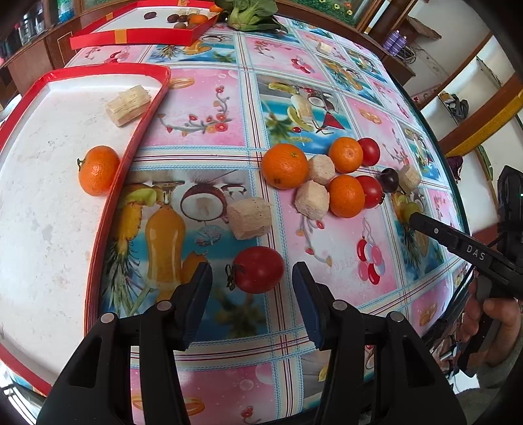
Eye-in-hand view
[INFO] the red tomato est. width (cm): 3.2
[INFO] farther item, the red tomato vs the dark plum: dark plum
